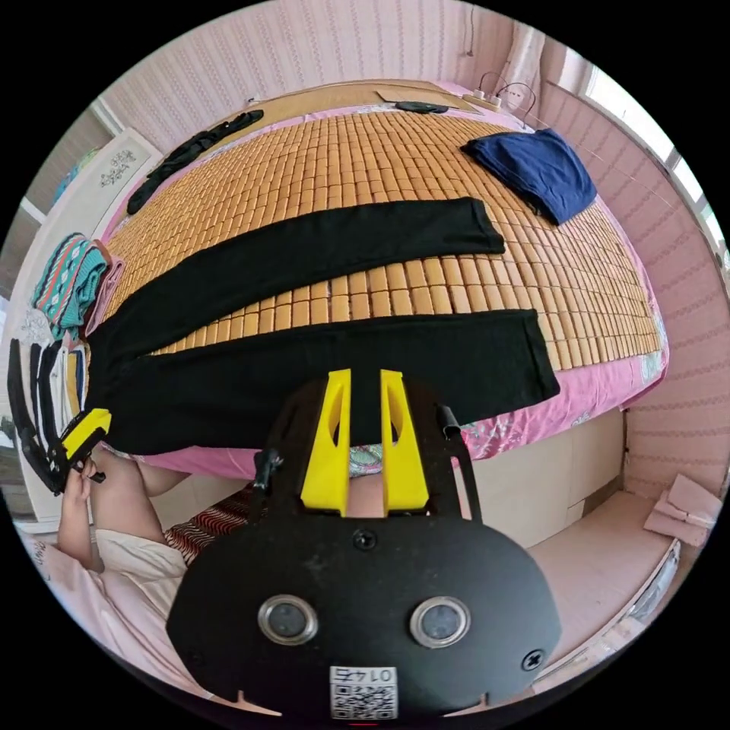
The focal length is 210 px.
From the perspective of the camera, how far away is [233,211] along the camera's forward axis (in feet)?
1.115

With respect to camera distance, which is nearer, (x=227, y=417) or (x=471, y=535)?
(x=471, y=535)

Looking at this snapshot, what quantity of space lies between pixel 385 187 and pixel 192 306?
15.95 inches

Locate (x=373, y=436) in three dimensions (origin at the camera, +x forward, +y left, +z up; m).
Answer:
(0.241, -0.013, -0.075)

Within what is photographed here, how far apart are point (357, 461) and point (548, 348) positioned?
1.011 feet

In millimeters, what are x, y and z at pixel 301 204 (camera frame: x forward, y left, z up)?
(313, 112, 306)

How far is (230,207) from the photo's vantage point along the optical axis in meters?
0.344

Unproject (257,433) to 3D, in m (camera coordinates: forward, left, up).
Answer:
(0.256, 0.139, -0.082)

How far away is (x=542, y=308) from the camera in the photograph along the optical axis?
0.242m

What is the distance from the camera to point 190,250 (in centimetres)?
33.5

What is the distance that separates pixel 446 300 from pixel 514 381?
0.135m

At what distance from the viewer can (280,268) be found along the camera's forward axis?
0.279m

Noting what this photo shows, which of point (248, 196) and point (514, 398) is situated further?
point (248, 196)

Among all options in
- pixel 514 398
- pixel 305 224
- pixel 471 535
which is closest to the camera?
pixel 471 535

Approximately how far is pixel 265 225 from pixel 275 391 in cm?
28.9

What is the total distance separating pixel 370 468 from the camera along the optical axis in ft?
0.868

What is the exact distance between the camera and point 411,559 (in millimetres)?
39

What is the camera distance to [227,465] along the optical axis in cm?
27.2

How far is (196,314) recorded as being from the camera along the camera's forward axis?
288 mm

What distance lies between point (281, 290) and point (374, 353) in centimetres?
16.2

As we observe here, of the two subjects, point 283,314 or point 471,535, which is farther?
point 283,314

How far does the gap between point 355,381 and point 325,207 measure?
0.307m

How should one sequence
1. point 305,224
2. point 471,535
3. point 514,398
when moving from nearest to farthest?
point 471,535
point 514,398
point 305,224
